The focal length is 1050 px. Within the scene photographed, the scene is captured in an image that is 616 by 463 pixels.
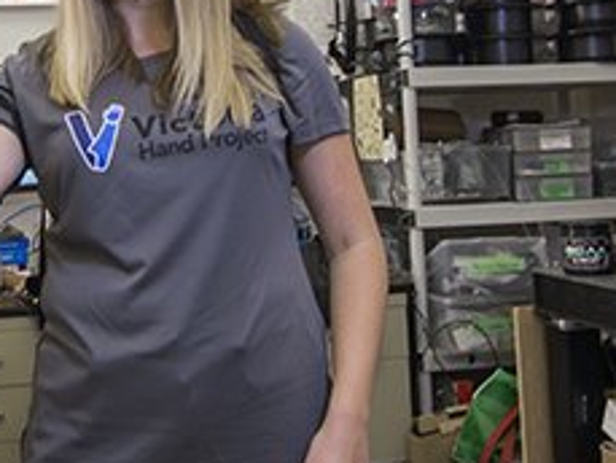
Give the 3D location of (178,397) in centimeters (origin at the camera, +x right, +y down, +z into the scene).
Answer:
(-13, 16, 104)

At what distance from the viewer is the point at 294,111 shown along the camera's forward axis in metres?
1.17

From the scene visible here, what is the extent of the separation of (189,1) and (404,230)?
229 centimetres

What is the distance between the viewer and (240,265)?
1088 mm

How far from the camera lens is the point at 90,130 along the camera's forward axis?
3.50 ft

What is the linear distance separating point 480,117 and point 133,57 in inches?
113

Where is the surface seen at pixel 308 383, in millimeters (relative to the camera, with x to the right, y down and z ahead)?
(-8, 160, 1133)

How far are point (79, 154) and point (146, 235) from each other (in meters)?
0.11

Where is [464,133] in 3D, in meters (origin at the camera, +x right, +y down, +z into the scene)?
(0.49, -0.33, 3.58)

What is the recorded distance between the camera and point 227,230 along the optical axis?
1082mm

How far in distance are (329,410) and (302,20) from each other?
275 cm

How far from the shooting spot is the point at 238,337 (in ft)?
3.49

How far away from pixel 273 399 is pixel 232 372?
0.06 meters

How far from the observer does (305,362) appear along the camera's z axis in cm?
113

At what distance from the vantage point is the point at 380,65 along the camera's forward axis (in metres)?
3.41

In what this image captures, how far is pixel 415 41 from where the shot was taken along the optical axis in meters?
3.22

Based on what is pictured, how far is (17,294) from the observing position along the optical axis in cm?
299

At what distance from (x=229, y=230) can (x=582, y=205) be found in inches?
96.2
